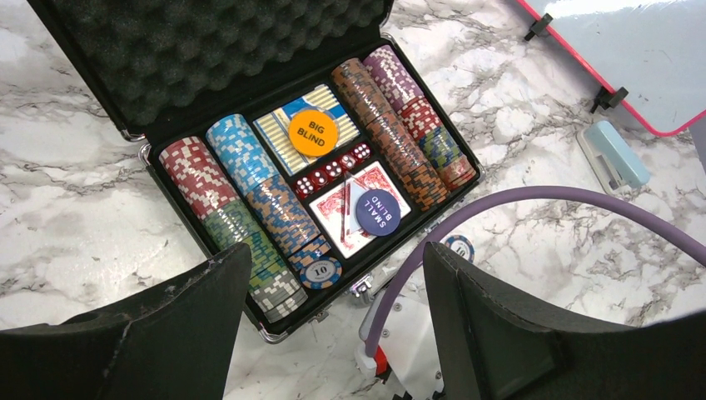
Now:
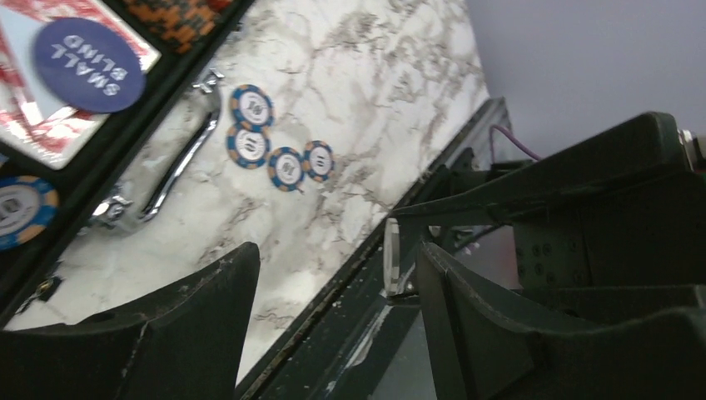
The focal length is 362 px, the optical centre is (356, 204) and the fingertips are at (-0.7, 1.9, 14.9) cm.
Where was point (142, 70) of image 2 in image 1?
[400, 217]
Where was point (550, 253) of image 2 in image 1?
out of view
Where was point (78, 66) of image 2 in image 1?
[373, 210]
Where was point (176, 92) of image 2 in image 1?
[413, 231]
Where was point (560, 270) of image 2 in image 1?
out of view
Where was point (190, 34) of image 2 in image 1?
[430, 201]
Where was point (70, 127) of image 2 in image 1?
[357, 239]
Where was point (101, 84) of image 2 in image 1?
[379, 221]
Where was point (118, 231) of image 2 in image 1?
[358, 302]
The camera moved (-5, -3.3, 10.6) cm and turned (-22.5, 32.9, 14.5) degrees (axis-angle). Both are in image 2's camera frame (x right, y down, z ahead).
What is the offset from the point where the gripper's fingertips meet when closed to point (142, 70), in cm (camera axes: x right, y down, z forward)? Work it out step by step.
Match in image 1: (400, 217)
Lens distortion: small, but there's too little parallax to triangulate reliably
Depth ≈ 20.3 cm
Right of the camera = (x − centre x) × depth / focal length = (142 − 356) × 20.3 / 362 = -12.0 cm
Down from the camera = (y − centre y) × depth / focal length = (70 − 204) × 20.3 / 362 = -7.5 cm
From the fingertips = (right, down, depth) − fingertips = (-12.0, -7.5, 20.3) − (-0.7, 1.9, 14.9) = (-11.3, -9.4, 5.4) cm
Is that point where the fingertips would close? no
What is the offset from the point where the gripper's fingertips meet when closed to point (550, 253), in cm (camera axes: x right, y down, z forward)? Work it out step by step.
Match in image 1: out of view, so can't triangulate
Depth ≈ 18.2 cm
Right of the camera ≈ 9.9 cm
Down from the camera ≈ 2.5 cm
From the fingertips = (right, down, depth) − fingertips = (9.9, 2.5, 18.2) − (-0.7, 1.9, 14.9) = (10.6, 0.6, 3.3) cm
Is that point where the fingertips would close? no
